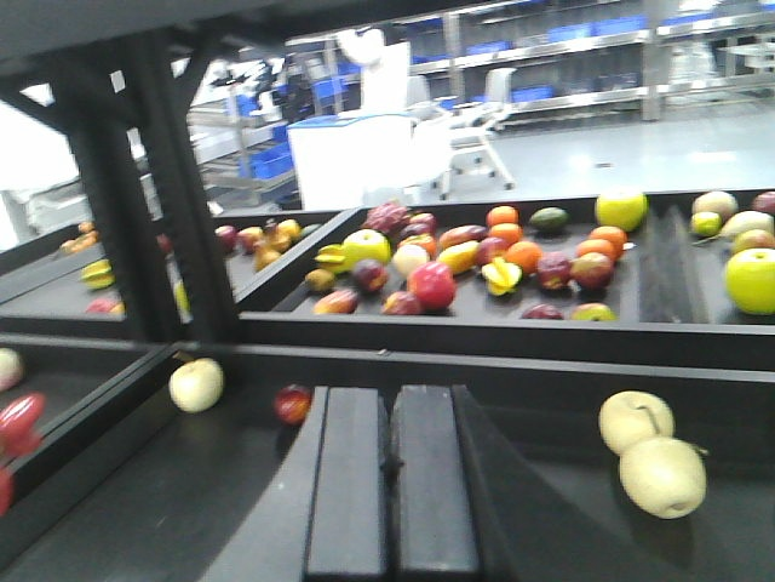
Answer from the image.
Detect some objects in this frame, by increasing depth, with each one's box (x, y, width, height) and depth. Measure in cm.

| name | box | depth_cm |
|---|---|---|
| red fruit | [274, 384, 38, 42] | 87.5 |
| red fruit | [381, 291, 42, 24] | 108.5 |
| red fruit | [570, 252, 44, 38] | 111.6 |
| red fruit | [407, 262, 50, 48] | 114.0 |
| red fruit | [536, 251, 36, 39] | 115.8 |
| orange fruit | [576, 239, 40, 23] | 119.6 |
| orange fruit | [504, 241, 38, 34] | 123.1 |
| orange fruit | [589, 226, 39, 33] | 123.4 |
| red fruit | [475, 236, 36, 31] | 126.8 |
| red fruit | [351, 258, 38, 35] | 127.1 |
| orange fruit | [488, 223, 35, 22] | 138.5 |
| green avocado | [529, 207, 40, 26] | 145.5 |
| orange fruit | [487, 205, 31, 22] | 149.3 |

